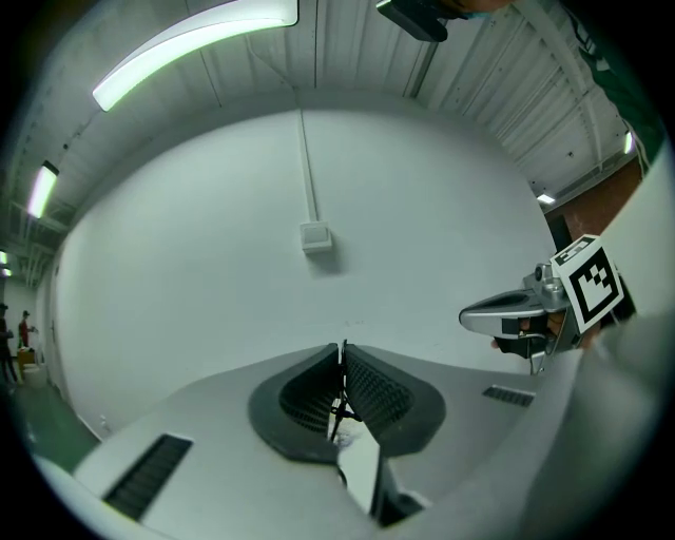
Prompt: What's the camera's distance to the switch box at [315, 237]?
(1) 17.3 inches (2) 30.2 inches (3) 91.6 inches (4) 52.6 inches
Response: (1) 17.3 inches

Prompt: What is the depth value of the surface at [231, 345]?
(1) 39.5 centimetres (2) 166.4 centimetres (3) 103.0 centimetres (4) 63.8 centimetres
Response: (1) 39.5 centimetres

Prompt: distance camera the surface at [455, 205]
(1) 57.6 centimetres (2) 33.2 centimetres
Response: (1) 57.6 centimetres

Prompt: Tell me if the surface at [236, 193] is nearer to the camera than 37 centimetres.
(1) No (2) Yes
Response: (1) No

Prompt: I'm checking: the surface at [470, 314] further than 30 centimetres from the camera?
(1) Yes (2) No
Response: (2) No

